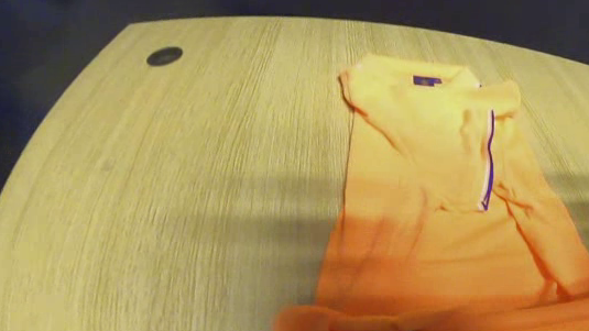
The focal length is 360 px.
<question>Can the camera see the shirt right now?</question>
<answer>Yes</answer>
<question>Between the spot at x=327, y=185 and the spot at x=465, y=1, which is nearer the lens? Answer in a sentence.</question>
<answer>From the camera's viewpoint, the closer of the spot at x=465, y=1 and the spot at x=327, y=185 is the spot at x=327, y=185.</answer>
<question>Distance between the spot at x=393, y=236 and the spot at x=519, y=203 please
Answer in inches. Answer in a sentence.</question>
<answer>The distance separating the spot at x=393, y=236 and the spot at x=519, y=203 is roughly 5.7 inches.</answer>
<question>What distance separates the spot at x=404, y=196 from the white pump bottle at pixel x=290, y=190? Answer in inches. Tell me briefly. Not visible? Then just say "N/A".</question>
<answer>N/A</answer>
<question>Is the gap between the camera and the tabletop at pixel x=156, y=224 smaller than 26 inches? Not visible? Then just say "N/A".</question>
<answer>Yes</answer>
